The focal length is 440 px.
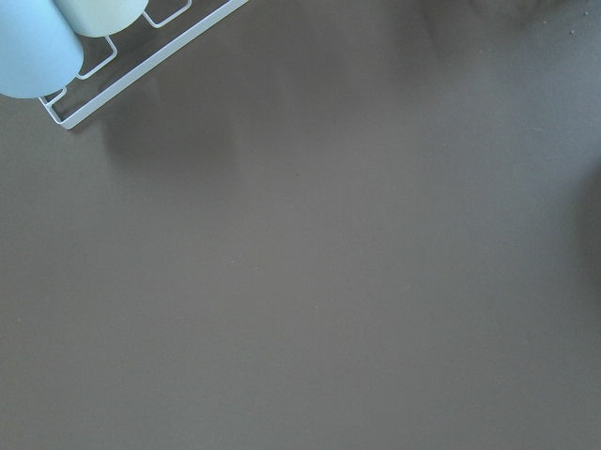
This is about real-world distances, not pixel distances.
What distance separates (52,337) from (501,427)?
1.279 ft

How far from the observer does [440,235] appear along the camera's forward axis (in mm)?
382

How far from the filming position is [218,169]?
0.399 metres

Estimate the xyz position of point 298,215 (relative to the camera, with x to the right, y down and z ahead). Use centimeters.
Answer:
(-0.3, -1.1, 39.0)

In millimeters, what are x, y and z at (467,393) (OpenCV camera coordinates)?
(138, 138, 362)

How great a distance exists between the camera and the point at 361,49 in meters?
0.410

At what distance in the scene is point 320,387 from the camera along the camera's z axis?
36.7 cm

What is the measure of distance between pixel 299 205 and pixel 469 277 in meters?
0.160

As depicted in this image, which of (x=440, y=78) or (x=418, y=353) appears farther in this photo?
(x=440, y=78)

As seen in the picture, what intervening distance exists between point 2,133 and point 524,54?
0.495 meters

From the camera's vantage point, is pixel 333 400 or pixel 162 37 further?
pixel 162 37

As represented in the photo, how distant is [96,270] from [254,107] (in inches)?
8.11

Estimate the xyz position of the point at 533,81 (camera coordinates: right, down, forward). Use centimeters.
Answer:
(21.3, -13.4, 39.9)

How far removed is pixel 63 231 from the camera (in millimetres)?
396

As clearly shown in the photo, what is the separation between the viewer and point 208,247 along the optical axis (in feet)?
1.276

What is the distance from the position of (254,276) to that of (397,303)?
0.126 m

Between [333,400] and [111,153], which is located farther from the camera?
[111,153]

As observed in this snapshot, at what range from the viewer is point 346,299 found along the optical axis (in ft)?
1.237

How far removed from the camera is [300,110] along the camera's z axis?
40.4 centimetres

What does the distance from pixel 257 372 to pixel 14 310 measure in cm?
22.4

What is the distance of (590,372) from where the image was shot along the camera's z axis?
14.18 inches
